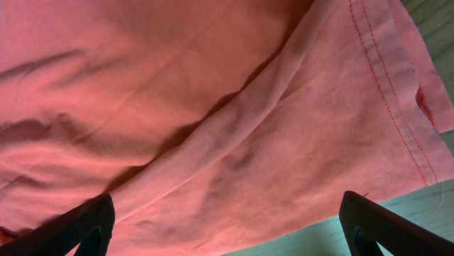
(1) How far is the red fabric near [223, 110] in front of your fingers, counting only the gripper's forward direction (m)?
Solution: The red fabric near [223, 110] is 0.086 metres ahead.
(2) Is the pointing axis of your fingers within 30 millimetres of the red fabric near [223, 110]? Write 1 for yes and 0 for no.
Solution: 1
